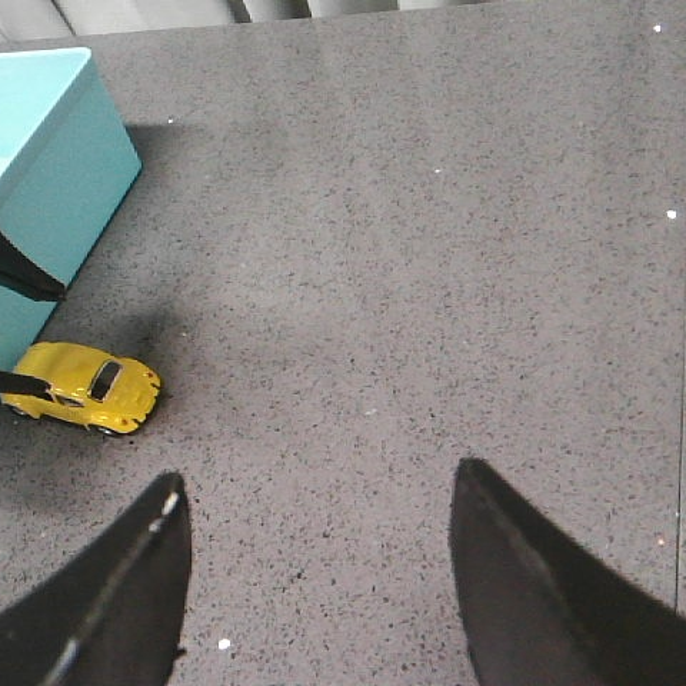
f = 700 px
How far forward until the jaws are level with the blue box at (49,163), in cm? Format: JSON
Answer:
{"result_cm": 38.2}
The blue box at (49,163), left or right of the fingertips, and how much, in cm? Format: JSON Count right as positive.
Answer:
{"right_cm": -18.4}
